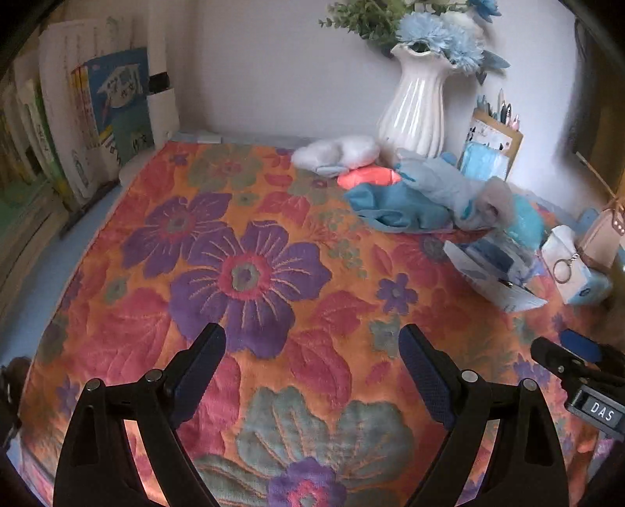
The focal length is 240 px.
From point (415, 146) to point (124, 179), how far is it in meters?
0.39

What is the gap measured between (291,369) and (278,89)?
1.234ft

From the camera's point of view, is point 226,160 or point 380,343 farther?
point 226,160

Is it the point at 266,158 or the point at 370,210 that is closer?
the point at 370,210

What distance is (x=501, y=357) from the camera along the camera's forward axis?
127mm

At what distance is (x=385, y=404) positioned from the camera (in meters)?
0.11

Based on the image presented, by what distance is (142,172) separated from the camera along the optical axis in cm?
22.9

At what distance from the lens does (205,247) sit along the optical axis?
0.18 m

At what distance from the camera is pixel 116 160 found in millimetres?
264

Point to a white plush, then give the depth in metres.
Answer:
(338, 151), 0.212 metres

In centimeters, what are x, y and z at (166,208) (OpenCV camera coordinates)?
(-14.8, -5.4, 21.2)

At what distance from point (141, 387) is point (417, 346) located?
0.10 metres

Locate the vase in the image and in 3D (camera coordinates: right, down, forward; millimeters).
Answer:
[415,110], at (118, -168, 211)

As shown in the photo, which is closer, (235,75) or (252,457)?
(252,457)

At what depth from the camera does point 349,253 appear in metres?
0.19

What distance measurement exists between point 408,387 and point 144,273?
204mm

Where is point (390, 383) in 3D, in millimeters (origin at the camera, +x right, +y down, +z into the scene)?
(47, 72, 121)

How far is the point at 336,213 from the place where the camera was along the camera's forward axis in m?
0.22

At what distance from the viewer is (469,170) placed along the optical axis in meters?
0.23
